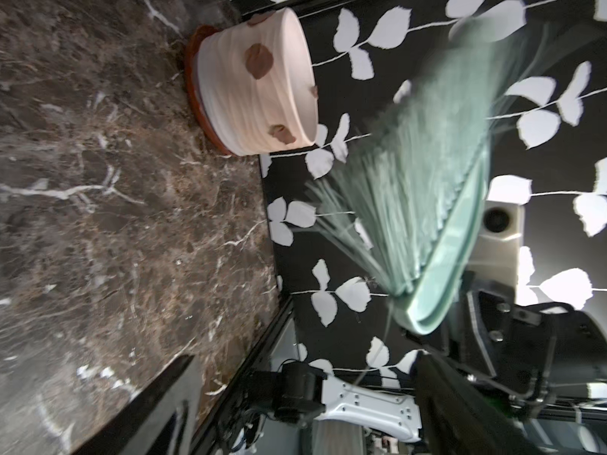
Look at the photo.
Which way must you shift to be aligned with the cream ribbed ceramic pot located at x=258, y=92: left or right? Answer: Left, no doubt.
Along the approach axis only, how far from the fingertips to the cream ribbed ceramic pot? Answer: I'd say 13.8 inches.
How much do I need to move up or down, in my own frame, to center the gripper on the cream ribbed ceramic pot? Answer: Estimate: 3.0 inches up.
